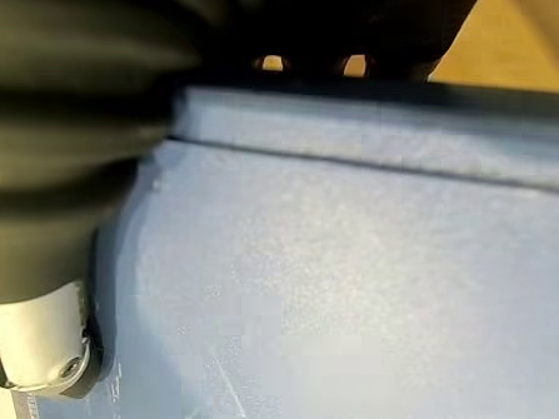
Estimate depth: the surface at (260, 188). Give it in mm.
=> 66
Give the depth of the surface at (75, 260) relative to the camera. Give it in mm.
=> 74
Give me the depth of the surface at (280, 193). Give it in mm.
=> 66
